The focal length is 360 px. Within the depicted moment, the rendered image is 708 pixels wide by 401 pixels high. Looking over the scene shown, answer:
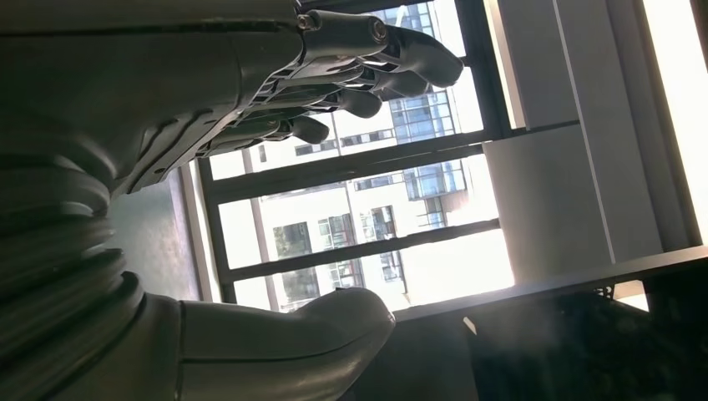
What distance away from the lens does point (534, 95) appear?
78.56 inches

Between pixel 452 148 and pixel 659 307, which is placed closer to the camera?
pixel 659 307

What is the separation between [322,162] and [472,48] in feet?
3.571

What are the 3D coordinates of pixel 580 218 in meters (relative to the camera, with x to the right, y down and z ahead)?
(1.202, 0.080, 1.903)

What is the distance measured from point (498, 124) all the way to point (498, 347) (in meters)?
1.996

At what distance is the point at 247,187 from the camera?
2124 mm

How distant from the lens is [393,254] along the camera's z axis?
6.961 ft

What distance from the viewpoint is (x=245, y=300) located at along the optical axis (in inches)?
82.32

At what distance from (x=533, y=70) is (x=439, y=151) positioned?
2.229ft

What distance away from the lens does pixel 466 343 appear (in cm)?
29.4

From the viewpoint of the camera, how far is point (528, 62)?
200.1cm

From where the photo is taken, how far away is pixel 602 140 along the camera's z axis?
1890 millimetres

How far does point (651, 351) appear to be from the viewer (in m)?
0.300

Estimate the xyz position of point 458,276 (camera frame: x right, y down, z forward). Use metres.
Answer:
(0.601, 0.423, 2.089)

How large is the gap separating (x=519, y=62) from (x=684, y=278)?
2004 mm

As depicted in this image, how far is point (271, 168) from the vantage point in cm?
213.9

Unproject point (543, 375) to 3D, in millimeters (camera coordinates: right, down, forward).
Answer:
(155, 142, 293)

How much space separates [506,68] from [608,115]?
59.1 centimetres

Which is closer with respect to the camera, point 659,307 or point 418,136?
point 659,307

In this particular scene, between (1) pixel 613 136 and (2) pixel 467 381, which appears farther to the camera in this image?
(1) pixel 613 136

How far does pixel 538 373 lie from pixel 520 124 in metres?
1.978
